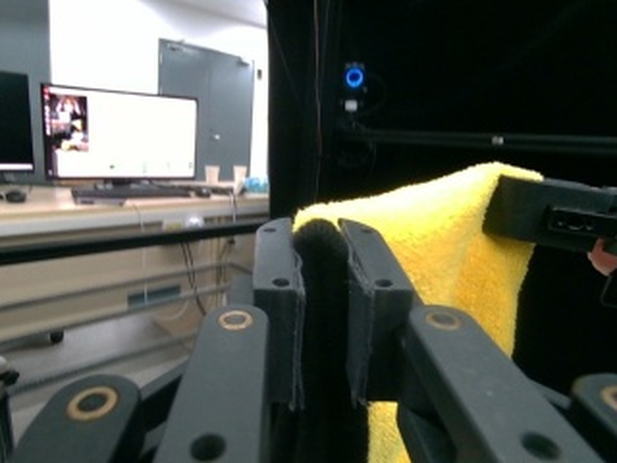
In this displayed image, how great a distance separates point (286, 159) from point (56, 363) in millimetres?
1301

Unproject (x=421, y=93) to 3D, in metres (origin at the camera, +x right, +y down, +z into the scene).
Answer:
(0.354, -0.437, 1.360)

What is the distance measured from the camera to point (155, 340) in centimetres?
195.9

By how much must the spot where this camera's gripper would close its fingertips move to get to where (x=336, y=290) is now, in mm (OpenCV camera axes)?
(6, 4, -34)

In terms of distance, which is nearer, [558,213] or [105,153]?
[558,213]

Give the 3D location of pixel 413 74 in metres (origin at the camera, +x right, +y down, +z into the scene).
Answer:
(0.333, -0.503, 1.370)

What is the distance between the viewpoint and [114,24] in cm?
425.7

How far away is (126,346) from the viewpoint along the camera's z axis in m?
1.884

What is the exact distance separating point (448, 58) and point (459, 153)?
28.4cm

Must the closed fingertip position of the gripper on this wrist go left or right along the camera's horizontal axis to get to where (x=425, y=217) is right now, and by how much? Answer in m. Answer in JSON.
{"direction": "right", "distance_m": 0.038}

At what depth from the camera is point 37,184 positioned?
1.600 m

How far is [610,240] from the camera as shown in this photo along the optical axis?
6.40 inches

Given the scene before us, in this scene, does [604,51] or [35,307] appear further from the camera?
[35,307]

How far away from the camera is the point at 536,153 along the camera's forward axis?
113.6cm

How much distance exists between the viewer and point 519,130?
1.166 metres

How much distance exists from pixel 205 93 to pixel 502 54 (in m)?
4.633

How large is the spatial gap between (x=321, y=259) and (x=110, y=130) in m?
1.790

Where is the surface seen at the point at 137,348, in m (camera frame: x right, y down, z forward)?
(-0.794, 0.543, 1.880)

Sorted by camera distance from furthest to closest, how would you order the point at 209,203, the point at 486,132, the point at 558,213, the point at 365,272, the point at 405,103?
the point at 209,203 > the point at 405,103 > the point at 486,132 > the point at 558,213 > the point at 365,272

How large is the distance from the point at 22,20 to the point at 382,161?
59.63 inches

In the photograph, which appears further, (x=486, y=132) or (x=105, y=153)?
(x=105, y=153)

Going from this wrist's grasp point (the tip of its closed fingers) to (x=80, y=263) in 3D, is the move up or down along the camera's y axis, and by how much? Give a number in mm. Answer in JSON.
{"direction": "down", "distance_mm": 100}

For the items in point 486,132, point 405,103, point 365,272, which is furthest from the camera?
point 405,103

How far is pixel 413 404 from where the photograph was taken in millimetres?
63

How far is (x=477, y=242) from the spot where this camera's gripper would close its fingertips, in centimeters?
8.8

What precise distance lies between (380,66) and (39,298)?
53.77 inches

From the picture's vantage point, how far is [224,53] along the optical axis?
17.373ft
